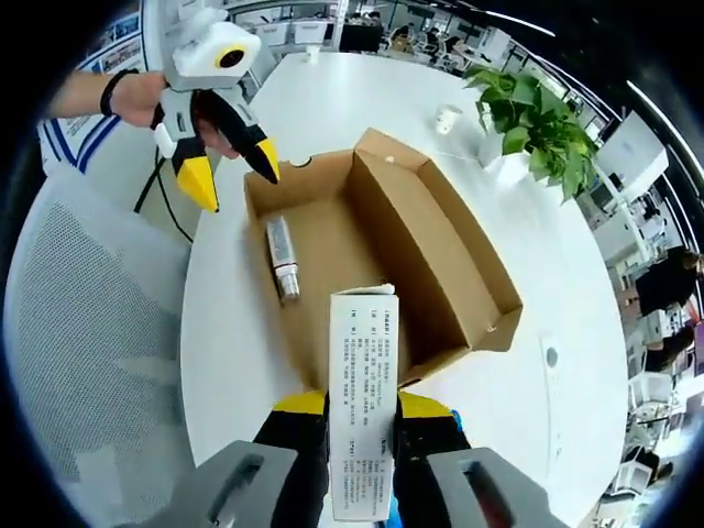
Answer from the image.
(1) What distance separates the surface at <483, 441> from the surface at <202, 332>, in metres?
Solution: 0.42
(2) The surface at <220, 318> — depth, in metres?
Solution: 0.26
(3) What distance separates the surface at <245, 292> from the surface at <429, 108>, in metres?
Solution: 0.78
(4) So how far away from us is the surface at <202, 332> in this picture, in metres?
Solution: 0.25
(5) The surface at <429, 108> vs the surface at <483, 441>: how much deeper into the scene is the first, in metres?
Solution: 0.35
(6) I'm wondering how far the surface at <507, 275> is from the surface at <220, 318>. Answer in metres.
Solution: 0.40
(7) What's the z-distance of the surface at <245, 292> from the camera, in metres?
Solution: 0.28
